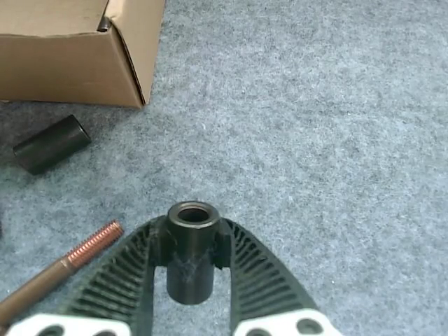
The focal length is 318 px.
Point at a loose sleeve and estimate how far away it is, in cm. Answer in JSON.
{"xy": [51, 144], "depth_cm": 16.2}
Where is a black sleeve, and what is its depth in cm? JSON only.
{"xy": [191, 245], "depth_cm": 10.6}
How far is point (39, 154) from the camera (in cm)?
16.0
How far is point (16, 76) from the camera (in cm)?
15.5
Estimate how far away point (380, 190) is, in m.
0.17
